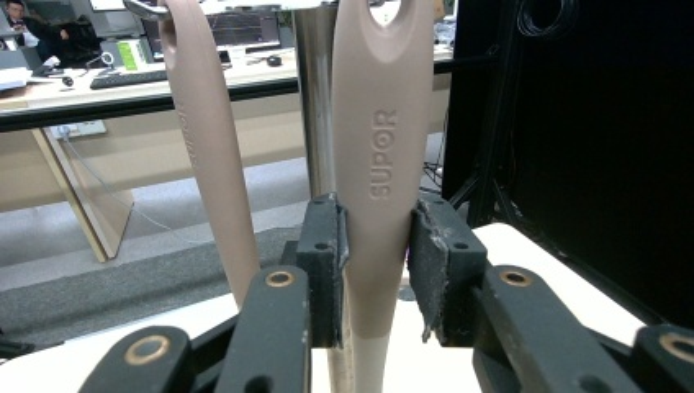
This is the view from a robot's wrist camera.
which is nearer, the spot at pixel x=239, y=369 or the spot at pixel x=498, y=141
Answer in a sentence.

Checking the spot at pixel x=239, y=369 against the spot at pixel x=498, y=141, the one with less depth is the spot at pixel x=239, y=369.

which is nearer, the pole at x=316, y=105 or the spot at pixel x=599, y=271
Answer in a sentence.

Checking the pole at x=316, y=105 against the spot at pixel x=599, y=271, the one with less depth is the pole at x=316, y=105.

which is nearer, the spot at pixel x=262, y=190 or the spot at pixel x=154, y=252
Answer in a sentence.

Checking the spot at pixel x=262, y=190 against the spot at pixel x=154, y=252, the one with less depth is the spot at pixel x=154, y=252.

Give me the range from the camera to the spot at pixel x=454, y=239. (Unit: centimeters) Answer in a sentence.

Judging by eye, the spot at pixel x=454, y=239 is 7.9 cm from the camera.

What's the distance between the spot at pixel x=599, y=271 and the pole at x=316, y=105, in centimeters? Answer in a sentence.

In the real scene, the spot at pixel x=599, y=271 and the pole at x=316, y=105 are separated by 141.8 cm, point to point.

What's the camera depth reading for the spot at pixel x=292, y=282, in centimeters? Answer in a sentence.

The estimated depth of the spot at pixel x=292, y=282 from the camera is 6.9 cm.

